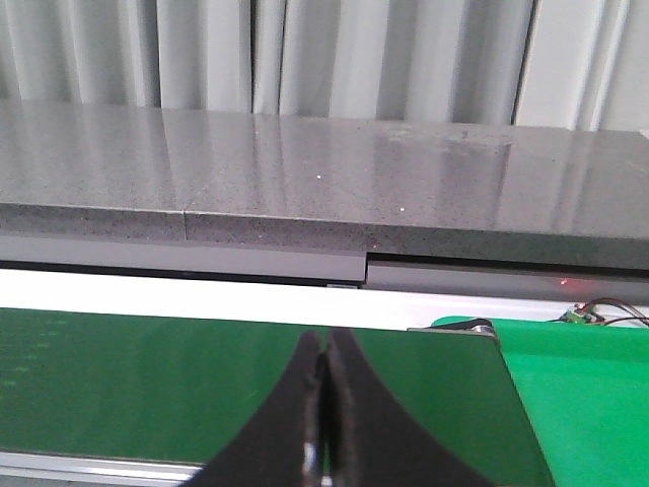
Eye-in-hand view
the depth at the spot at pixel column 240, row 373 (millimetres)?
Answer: 377 mm
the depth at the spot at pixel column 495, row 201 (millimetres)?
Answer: 666 mm
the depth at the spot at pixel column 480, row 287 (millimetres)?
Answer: 626 mm
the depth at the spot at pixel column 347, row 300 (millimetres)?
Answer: 604 mm
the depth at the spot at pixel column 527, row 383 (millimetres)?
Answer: 477 mm
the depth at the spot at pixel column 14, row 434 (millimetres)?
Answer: 320 mm
